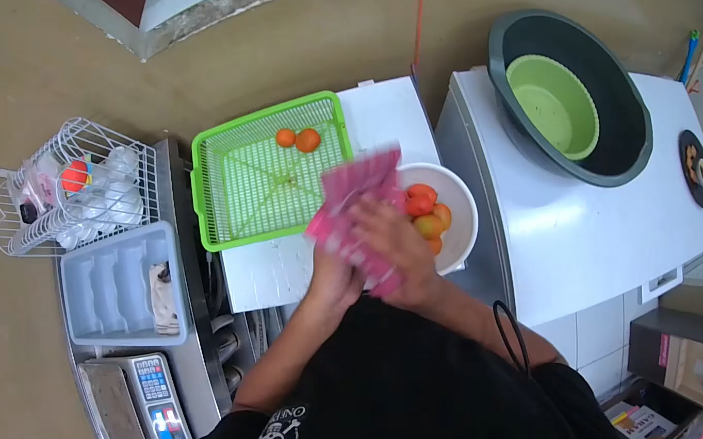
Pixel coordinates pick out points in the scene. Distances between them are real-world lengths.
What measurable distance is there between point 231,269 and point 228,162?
25.5 cm

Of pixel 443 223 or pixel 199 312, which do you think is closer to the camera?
pixel 443 223

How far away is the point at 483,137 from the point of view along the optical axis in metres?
0.61

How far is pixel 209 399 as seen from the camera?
0.64 metres

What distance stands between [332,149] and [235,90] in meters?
0.27

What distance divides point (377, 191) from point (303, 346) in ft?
0.67

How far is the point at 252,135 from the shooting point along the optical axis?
27.69 inches

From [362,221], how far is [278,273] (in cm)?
40.8

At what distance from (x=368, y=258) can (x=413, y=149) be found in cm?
42.4

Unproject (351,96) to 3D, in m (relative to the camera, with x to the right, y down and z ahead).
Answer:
(0.007, -0.287, 0.698)

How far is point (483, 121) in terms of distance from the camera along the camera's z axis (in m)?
0.61

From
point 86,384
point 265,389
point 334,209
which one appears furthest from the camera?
point 86,384

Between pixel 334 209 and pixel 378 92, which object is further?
pixel 378 92

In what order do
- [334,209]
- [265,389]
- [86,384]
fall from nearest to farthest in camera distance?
[334,209] → [265,389] → [86,384]

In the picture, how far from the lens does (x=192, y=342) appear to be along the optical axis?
0.65m

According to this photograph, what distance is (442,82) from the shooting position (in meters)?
0.78

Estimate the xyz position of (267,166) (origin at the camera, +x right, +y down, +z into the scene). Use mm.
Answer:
(-186, -123, 692)

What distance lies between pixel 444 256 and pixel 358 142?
0.30 metres

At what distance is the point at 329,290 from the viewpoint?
0.35 metres

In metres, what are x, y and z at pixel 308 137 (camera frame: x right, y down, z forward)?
(-0.086, -0.173, 0.643)

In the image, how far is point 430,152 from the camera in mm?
651

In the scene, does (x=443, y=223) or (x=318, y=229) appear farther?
(x=443, y=223)

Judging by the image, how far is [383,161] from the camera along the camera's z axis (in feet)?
1.05
